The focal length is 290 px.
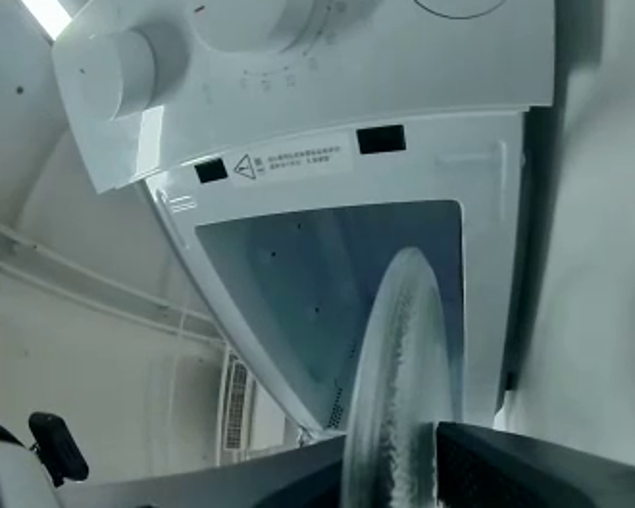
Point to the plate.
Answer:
(399,458)

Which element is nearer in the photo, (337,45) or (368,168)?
(337,45)

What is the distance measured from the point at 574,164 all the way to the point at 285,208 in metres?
0.144

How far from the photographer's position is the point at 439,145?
11.8cm

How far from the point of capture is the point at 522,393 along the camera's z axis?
0.543ft

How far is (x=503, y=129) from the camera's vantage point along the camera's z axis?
10.3 cm

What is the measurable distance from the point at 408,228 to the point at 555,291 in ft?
1.040

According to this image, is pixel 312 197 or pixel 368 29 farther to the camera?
pixel 312 197

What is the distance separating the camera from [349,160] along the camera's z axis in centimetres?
14.0

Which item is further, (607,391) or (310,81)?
(310,81)

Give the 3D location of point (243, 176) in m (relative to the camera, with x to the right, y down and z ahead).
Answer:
(-0.042, -0.043, 0.169)

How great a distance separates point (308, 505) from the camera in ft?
0.188

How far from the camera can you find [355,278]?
0.486 metres

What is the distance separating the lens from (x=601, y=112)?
0.058 m

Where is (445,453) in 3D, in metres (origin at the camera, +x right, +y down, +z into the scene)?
(0.040, 0.070, 0.080)

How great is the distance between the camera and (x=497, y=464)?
0.056 meters

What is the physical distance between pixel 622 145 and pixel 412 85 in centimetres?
6.7
